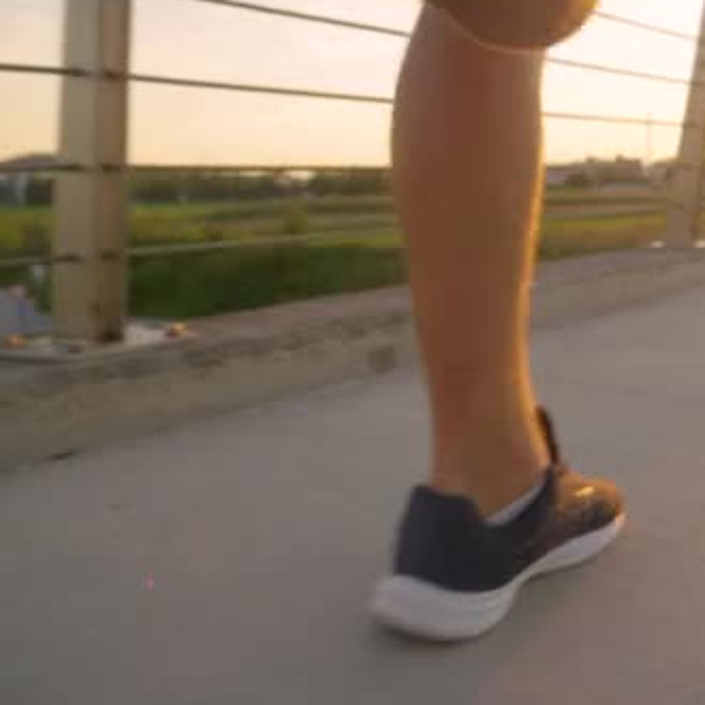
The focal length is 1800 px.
Measured across, the sneaker at (x=490, y=556) comes to 0.4 ft.
